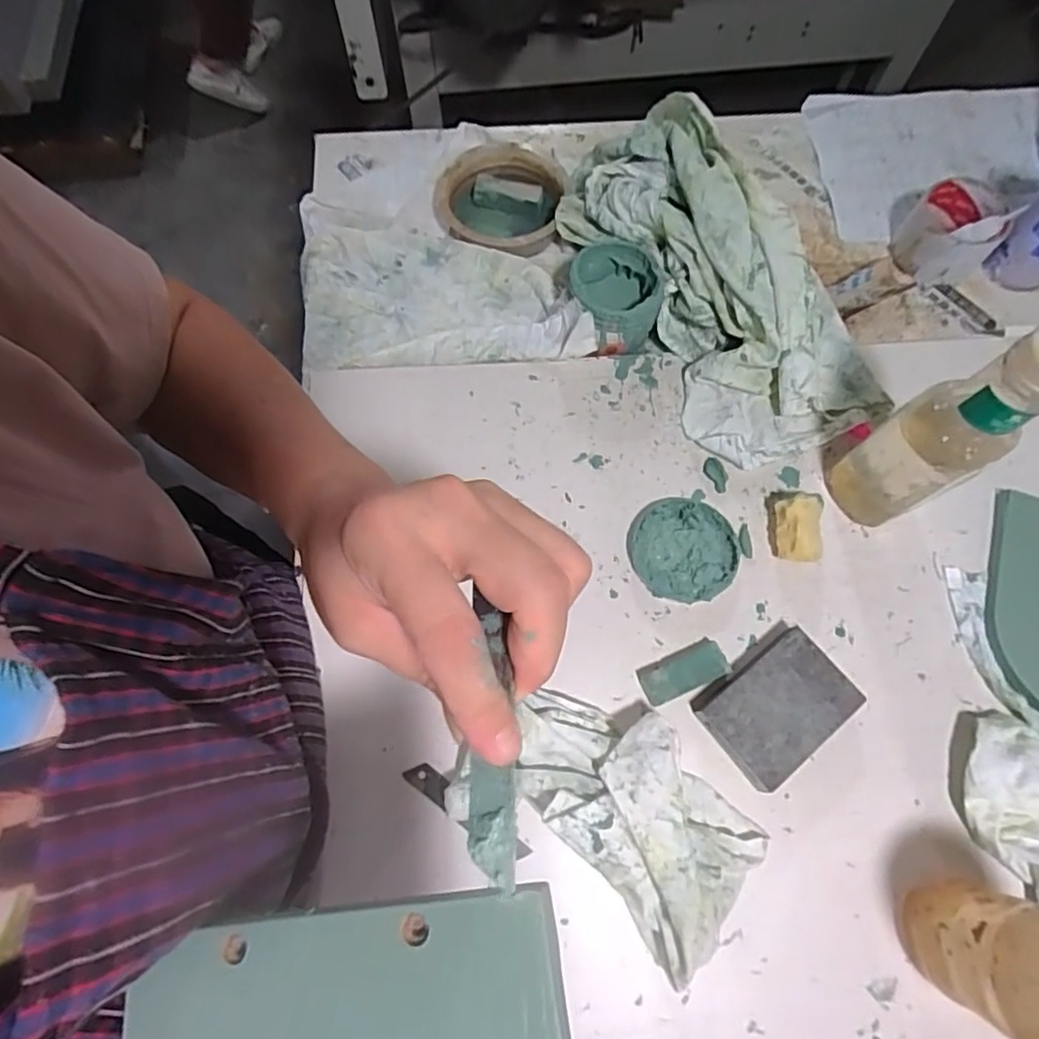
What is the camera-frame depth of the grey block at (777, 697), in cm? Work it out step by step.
Opposite edges: (725, 752), (829, 658)
Actual span across the view ≈ 10.0 cm
Span in the image = √((829 - 725)² + (752 - 658)²) = 140 px
Focal length ≈ 620 px
Depth = focal length · actual span / span in the image = 620 · 10.0 / 140 = 44.3 cm
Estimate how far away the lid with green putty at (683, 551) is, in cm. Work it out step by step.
Opposite edges: (626, 549), (739, 549)
Actual span across the view ≈ 8.9 cm
Span in the image = 739 - 626 = 113 px
Depth = focal length · actual span / span in the image = 620 · 8.9 / 113 = 48.8 cm
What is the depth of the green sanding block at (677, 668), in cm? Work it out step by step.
Opposite edges: (643, 691), (723, 653)
Actual span across the view ≈ 6.5 cm
Span in the image = √((723 - 643)² + (691 - 653)²) = 89 px
Depth = focal length · actual span / span in the image = 620 · 6.5 / 89 = 45.3 cm
